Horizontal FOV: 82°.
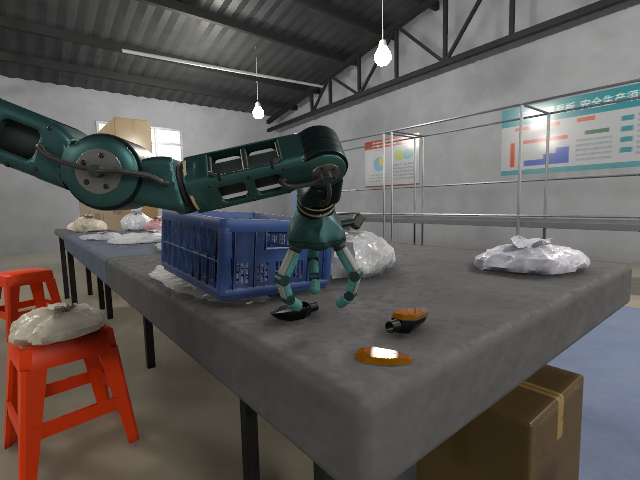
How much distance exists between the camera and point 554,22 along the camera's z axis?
4961 mm

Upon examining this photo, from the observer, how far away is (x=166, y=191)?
1.476ft

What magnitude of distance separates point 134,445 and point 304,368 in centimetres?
129.7

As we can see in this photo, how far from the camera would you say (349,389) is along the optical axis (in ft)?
1.413

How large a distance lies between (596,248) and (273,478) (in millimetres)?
5687

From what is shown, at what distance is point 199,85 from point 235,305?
8.910m

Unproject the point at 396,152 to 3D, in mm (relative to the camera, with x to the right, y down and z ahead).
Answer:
(1600, -1830, 7714)

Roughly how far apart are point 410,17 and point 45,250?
8.523 meters

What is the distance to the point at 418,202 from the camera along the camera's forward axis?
740.8cm

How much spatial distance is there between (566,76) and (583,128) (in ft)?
2.638

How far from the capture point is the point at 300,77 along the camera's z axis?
28.845 feet

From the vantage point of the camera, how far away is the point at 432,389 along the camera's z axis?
0.484 meters

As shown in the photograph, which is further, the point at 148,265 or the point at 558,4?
the point at 558,4

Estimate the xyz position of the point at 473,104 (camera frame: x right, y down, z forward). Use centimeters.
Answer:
(265.0, -233.9, 636.9)

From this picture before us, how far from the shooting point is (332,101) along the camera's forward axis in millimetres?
9118

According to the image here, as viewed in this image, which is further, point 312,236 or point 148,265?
point 148,265

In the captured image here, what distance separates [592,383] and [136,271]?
2.098 m

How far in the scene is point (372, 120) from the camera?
26.793ft

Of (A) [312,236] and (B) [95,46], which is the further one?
(B) [95,46]

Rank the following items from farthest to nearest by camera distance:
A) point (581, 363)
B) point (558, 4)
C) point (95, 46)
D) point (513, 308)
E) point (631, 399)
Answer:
point (95, 46) > point (558, 4) > point (581, 363) > point (631, 399) > point (513, 308)

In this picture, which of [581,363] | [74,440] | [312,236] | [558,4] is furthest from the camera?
[558,4]

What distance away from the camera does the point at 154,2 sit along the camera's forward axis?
5.553m

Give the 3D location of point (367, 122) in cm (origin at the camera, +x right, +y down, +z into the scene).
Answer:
(106.7, -263.9, 828.5)
